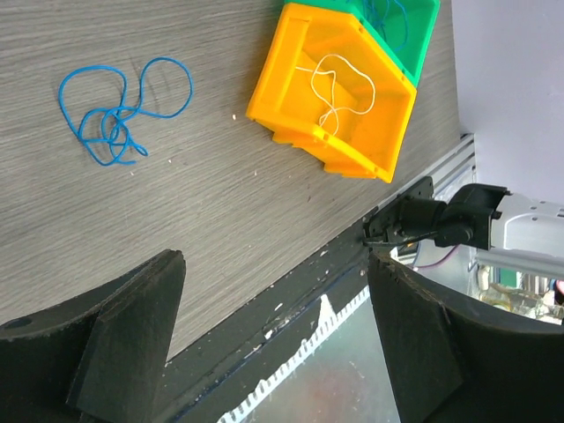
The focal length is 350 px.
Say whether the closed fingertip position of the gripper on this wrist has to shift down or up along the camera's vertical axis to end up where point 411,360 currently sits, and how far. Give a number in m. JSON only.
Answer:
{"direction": "down", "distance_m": 0.024}

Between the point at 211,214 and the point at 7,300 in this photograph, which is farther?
the point at 211,214

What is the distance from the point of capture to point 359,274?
51.1cm

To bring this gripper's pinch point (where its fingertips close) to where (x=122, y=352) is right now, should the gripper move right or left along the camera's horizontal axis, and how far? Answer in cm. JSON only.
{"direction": "left", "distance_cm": 3.8}

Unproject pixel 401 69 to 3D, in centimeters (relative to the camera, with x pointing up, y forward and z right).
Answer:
(16.0, 38.1, 13.2)

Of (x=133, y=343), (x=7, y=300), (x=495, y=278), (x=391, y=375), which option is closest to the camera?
(x=133, y=343)

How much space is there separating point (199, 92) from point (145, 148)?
0.072 meters

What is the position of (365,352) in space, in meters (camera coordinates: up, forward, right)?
(-0.222, 0.549, 0.131)

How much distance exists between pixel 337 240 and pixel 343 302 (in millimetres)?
94

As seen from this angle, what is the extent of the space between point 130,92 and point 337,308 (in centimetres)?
37.0

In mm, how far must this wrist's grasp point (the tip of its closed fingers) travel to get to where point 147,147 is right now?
193

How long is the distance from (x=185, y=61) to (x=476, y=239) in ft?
1.349

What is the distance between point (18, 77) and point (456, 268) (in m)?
0.794

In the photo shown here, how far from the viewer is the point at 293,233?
41.3cm

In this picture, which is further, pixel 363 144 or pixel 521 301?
pixel 521 301

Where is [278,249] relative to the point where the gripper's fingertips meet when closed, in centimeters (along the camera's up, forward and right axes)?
(-2.4, 25.3, -0.1)

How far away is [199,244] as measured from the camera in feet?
1.091

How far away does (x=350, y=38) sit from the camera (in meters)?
0.335

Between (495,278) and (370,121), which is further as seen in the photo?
(495,278)

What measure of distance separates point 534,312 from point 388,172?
2.153 feet

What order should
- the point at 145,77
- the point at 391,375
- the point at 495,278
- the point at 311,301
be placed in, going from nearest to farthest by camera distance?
the point at 391,375 → the point at 145,77 → the point at 311,301 → the point at 495,278

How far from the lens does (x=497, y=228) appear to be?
43.2 cm

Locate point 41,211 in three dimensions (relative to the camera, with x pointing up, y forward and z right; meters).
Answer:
(0.002, 0.245, -0.172)

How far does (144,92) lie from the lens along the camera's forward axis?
282mm

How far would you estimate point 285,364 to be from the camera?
429mm

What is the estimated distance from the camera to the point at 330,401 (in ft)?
1.642

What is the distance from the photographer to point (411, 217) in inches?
20.77
